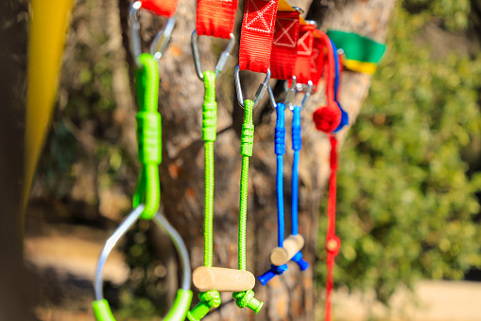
Q1. How far off is the blue rope located at <279, 170> from the green rope located at <246, 152>?
A1. ~0.17 m

Q2. How far away from the viewer does the wooden toggle grip located at <222, 279> sit?
A2. ~1.55 m

Q3. how far is the surface at <30, 132> from the wooden toggle grip located at <222, 279> in real life
A3. ~0.68 m

Q4. I'd like to know the distance between the surface at <5, 176> and the surface at <231, 244>.
A4. ~0.75 m

Q5. Is the distance from the camera to the surface at <231, 244> greater than the distance to the surface at <17, 247>?
A5. yes

